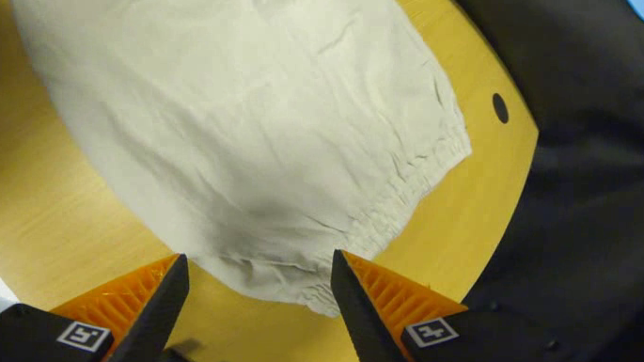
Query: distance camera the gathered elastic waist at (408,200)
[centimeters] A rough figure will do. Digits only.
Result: 27
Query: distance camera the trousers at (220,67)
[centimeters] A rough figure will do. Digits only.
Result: 21
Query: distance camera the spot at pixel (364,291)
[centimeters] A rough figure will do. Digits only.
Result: 12
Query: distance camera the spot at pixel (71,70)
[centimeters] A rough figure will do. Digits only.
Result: 15
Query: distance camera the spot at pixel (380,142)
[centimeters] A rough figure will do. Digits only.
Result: 26
